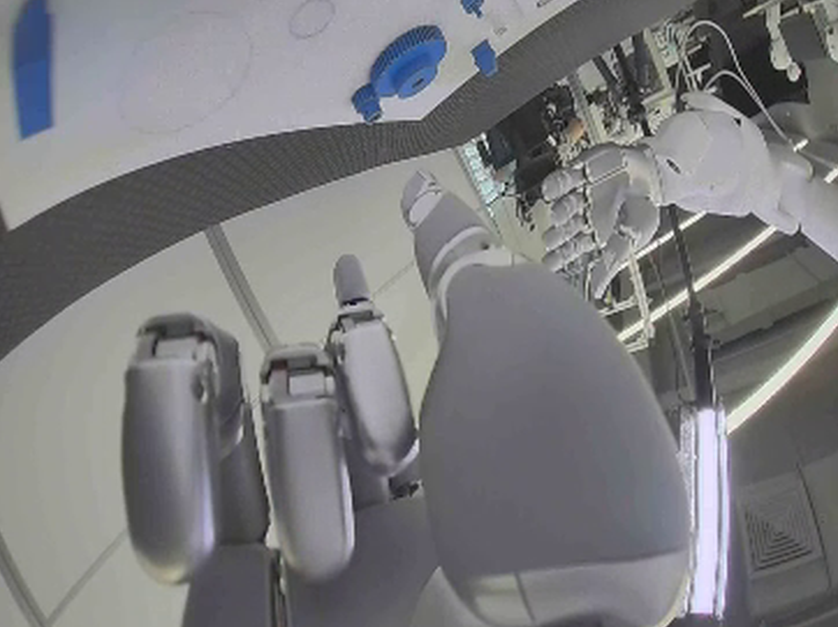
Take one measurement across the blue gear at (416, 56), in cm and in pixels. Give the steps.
Physical size ≈ 5.7 cm
Edge pixels: (379, 94), (441, 32)
Apparent size = √((441 − 379)² + (94 − 32)²) = 88 px
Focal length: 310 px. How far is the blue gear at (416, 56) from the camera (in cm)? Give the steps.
Depth = focal length × physical size / apparent size = 310 × 5.7 / 88 = 20.1 cm
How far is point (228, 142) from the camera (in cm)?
16.4
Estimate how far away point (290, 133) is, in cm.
21.5
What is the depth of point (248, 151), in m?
0.195
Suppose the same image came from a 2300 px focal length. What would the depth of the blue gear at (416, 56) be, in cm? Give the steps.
Depth = focal length × physical size / apparent size = 2300 × 5.7 / 88 = 149.0 cm
